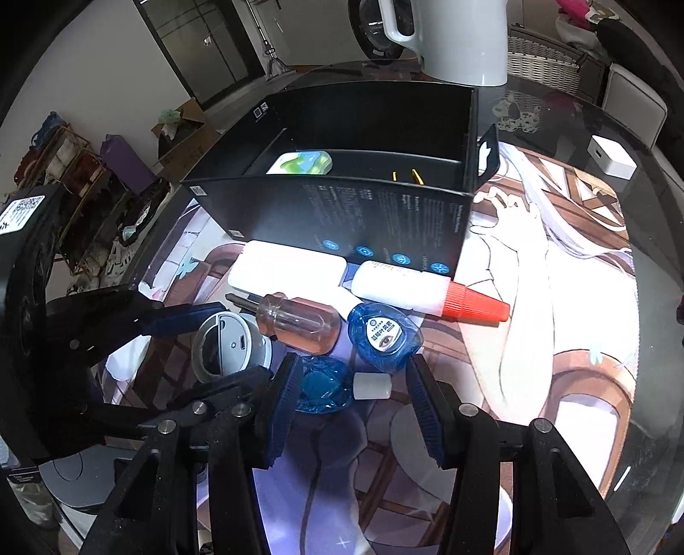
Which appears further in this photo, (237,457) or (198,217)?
(198,217)

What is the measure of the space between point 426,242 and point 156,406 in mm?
227

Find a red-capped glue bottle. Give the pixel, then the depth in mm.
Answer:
(427, 290), 128 mm

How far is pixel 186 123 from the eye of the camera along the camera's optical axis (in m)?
0.950

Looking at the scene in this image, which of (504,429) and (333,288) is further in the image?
(333,288)

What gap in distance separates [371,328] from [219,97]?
2541mm

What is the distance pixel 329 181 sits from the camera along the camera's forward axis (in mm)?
100

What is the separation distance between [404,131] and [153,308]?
0.216 metres

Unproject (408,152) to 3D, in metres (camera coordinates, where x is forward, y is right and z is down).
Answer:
(0.191, 0.045, -0.120)

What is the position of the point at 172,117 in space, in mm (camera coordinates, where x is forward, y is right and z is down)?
(882, -956, -944)

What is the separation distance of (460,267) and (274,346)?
0.123 metres

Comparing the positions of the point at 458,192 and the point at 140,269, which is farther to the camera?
the point at 140,269

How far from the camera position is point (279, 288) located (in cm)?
16.4

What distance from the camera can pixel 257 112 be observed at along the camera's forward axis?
17.0 centimetres

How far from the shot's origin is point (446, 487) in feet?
0.333

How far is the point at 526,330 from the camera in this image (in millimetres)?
125

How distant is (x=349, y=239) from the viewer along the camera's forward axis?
0.140 meters

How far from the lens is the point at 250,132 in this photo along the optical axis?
173mm
